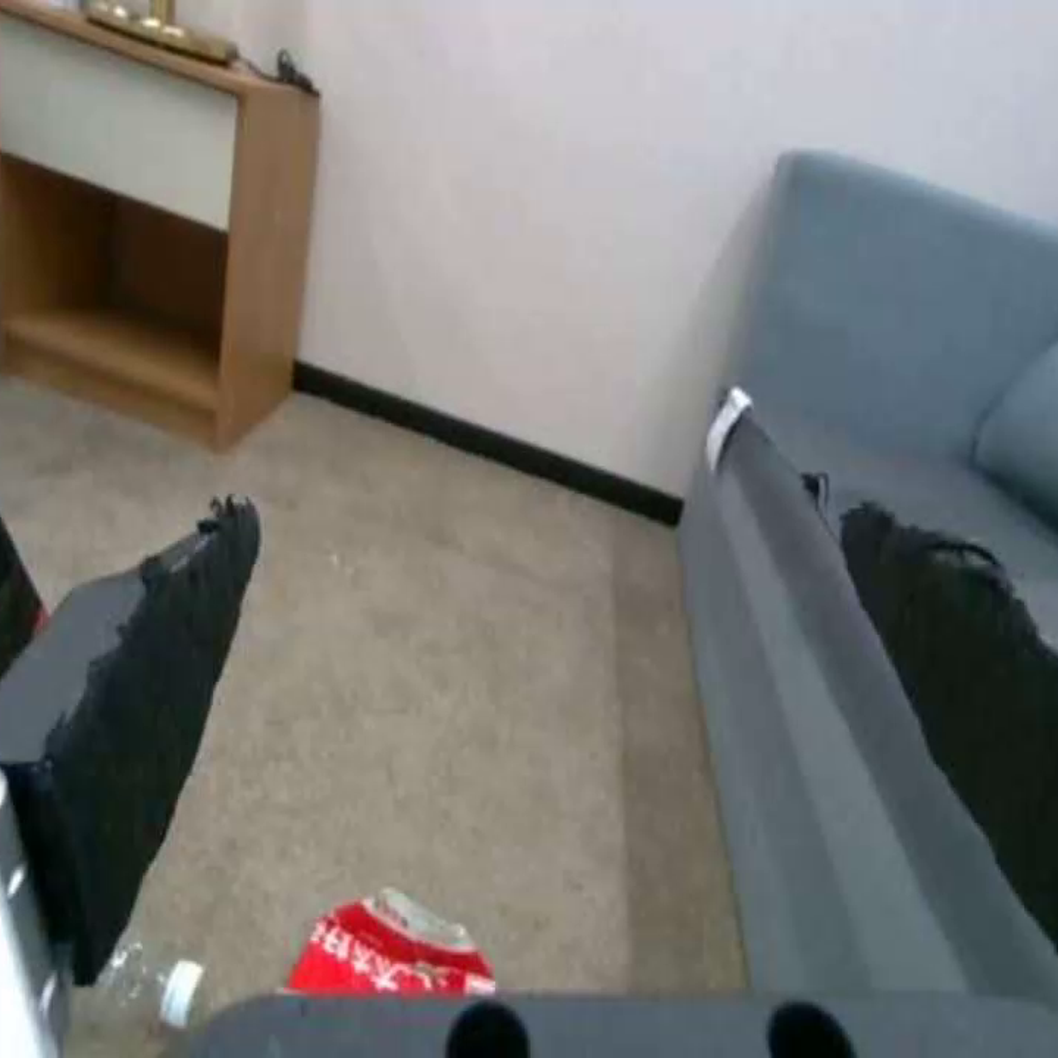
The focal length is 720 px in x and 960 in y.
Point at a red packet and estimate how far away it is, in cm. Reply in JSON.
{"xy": [379, 942], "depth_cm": 58.5}
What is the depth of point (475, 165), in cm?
133.2
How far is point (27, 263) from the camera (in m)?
1.200
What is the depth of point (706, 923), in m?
0.723
